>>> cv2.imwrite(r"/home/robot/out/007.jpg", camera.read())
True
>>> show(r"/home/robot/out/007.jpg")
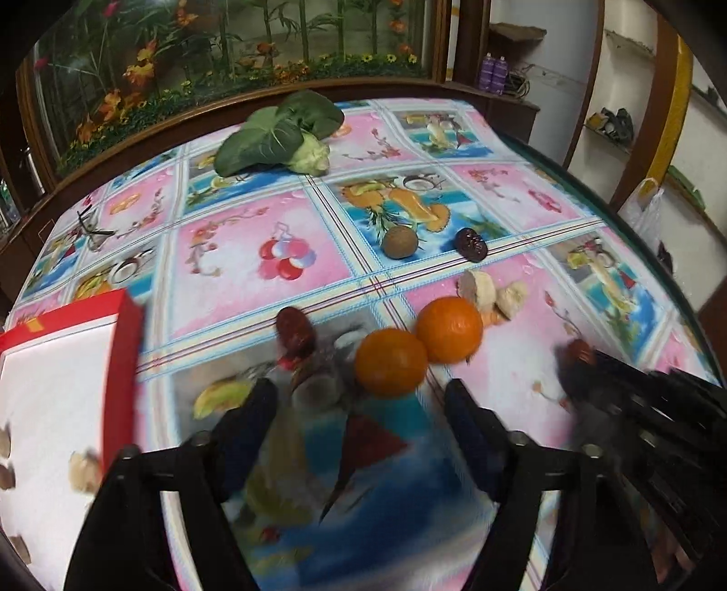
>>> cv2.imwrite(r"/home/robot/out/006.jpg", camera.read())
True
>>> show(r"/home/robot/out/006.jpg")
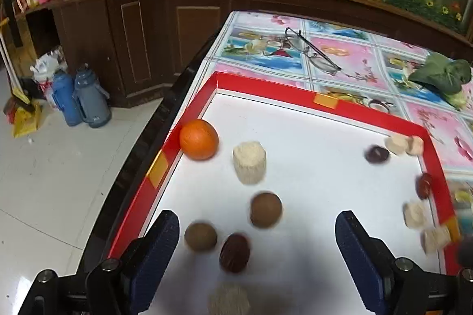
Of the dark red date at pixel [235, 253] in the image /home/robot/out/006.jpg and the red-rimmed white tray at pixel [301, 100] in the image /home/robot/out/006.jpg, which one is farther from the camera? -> The red-rimmed white tray is more distant.
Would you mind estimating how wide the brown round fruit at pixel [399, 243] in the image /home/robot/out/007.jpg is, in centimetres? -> My estimate is 2.1 centimetres.
